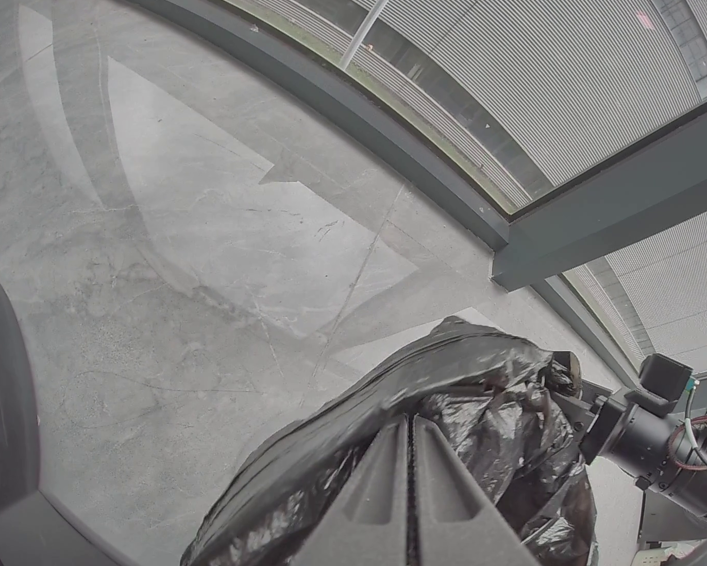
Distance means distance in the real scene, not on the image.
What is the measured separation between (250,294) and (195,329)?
0.229 ft

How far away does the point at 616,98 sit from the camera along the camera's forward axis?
9.38 inches

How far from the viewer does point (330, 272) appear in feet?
1.151

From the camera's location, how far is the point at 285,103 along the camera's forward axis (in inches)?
15.94

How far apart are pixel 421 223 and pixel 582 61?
0.390m

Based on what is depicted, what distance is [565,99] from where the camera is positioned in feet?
0.966

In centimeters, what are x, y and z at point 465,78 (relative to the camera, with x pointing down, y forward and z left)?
(-35.5, 35.7, -17.6)

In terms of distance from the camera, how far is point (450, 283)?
1.430ft

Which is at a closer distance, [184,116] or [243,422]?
[243,422]

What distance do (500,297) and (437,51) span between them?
1.566ft

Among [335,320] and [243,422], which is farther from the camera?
[335,320]

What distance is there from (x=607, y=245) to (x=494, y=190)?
10.60 inches

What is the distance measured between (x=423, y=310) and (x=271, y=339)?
22.2 centimetres

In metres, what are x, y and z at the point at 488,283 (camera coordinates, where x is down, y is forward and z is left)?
(0.001, 0.483, -0.266)

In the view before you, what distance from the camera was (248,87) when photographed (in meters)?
0.380

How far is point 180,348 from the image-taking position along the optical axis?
9.92 inches

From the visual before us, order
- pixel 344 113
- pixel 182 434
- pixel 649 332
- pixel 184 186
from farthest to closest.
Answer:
pixel 649 332 > pixel 344 113 > pixel 184 186 > pixel 182 434

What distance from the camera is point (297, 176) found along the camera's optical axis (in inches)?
14.67

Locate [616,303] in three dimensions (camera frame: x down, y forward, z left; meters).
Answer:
(0.071, 0.583, -0.817)

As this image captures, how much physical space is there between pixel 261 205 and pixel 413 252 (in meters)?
0.238

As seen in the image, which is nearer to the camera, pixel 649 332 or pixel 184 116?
pixel 184 116

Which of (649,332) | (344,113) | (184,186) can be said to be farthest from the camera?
(649,332)

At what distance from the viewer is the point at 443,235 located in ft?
1.540
